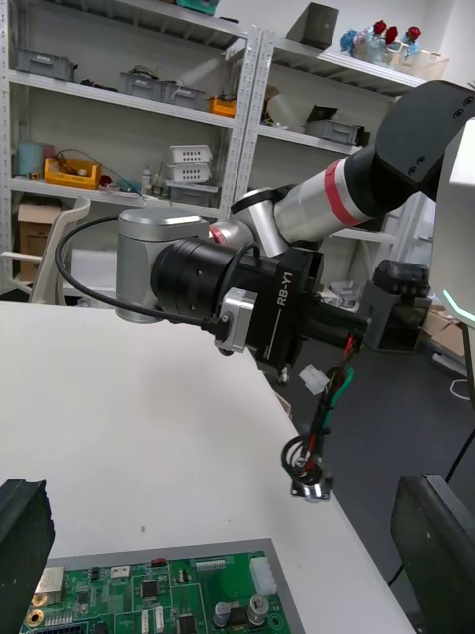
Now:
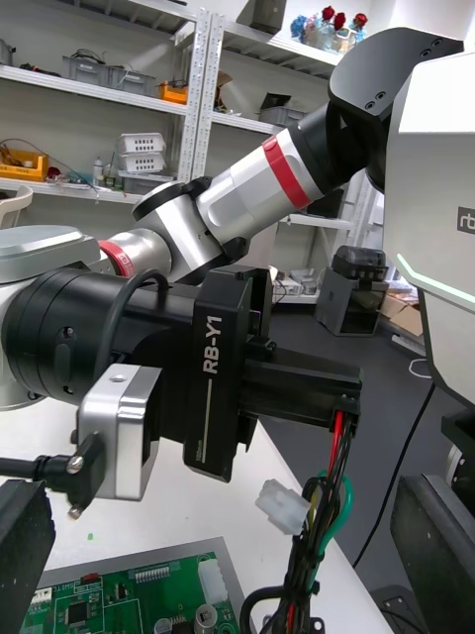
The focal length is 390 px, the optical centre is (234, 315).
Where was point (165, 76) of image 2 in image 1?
[215, 90]
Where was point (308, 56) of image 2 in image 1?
[357, 70]
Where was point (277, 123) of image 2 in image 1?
[323, 136]
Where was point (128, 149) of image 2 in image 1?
[176, 160]
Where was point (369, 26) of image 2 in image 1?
[422, 39]
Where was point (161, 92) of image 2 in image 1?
[210, 106]
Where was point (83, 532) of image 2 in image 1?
[136, 525]
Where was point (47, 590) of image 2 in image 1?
[125, 568]
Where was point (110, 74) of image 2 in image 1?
[163, 89]
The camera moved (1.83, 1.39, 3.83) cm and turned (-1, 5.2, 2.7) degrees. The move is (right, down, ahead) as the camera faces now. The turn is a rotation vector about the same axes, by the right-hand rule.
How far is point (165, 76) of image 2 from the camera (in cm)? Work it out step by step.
Match in image 1: (215, 90)
Lens distortion: small
Corrected for the turn = (215, 90) rotated by (1, -5.2, -2.7) degrees = (168, 81)
Disparity in y = 81 - 76 = 5 px, too small to triangulate
Depth ≈ 297.1 cm
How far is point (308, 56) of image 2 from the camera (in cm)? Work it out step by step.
Match in image 1: (357, 70)
Lens distortion: small
Corrected for the turn = (357, 70) rotated by (1, -5.2, -2.7) degrees = (309, 61)
Disparity in y = 61 - 56 = 5 px, too small to triangulate
Depth ≈ 284.7 cm
